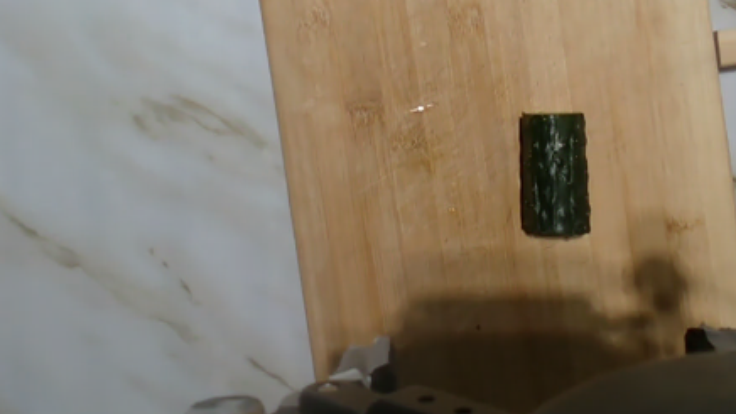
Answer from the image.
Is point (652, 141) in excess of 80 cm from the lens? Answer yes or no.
No
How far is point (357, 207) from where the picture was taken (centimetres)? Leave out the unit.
41
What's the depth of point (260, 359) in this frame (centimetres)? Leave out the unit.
44
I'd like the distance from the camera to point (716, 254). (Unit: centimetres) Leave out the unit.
40
